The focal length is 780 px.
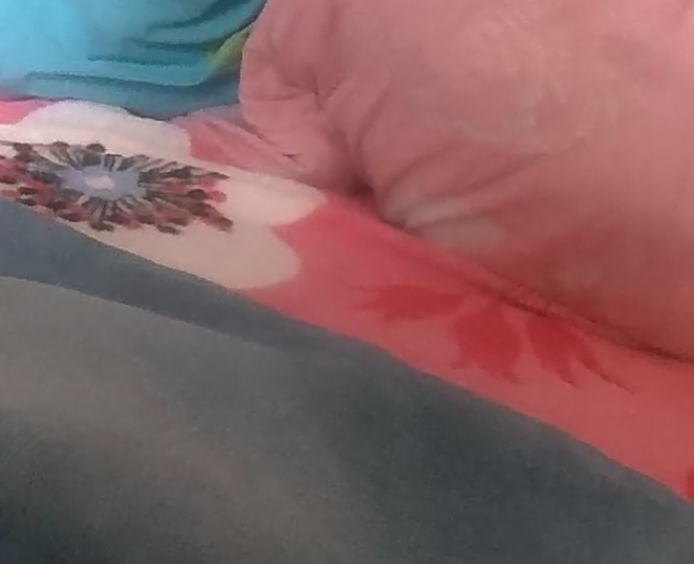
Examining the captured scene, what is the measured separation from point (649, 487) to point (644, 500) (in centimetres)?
1.0

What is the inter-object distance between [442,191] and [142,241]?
0.157 metres

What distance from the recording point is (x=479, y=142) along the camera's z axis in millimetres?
386

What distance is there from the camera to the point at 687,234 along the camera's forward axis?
1.245ft

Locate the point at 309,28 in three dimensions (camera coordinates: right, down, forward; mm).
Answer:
(-26, -141, 423)

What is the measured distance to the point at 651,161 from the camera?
1.235 feet

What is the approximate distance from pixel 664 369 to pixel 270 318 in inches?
9.49

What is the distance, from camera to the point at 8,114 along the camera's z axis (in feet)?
1.423

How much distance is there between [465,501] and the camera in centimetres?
19.8

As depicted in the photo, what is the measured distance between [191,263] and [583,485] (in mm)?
193

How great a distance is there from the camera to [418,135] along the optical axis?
15.87 inches

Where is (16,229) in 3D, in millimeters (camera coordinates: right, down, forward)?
(-113, -23, 250)

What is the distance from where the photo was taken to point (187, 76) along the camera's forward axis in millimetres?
452

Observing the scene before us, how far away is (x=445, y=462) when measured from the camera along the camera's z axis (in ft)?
0.682

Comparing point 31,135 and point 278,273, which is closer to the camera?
point 278,273

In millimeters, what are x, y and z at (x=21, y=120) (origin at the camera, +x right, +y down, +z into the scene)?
(-196, -103, 433)

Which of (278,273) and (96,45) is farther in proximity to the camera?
(96,45)

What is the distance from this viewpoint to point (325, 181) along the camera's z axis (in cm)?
46.2

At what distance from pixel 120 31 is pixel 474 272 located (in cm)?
24.7

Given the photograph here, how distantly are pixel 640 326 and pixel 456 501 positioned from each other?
0.243 m
